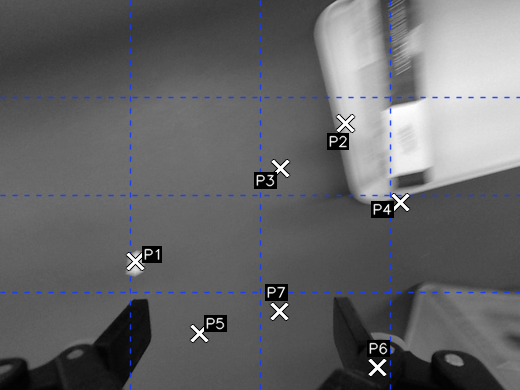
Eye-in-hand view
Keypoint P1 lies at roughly forty-nine centimetres from the camera.
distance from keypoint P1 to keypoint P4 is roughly forty-one centimetres
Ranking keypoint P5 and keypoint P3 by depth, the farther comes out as keypoint P5.
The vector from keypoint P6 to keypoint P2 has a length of thirty-seven centimetres.
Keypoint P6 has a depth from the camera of nine centimetres.
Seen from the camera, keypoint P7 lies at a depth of fifty-one centimetres.
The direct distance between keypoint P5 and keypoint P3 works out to thirty-one centimetres.
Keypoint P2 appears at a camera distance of forty-two centimetres.
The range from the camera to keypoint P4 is forty-five centimetres.
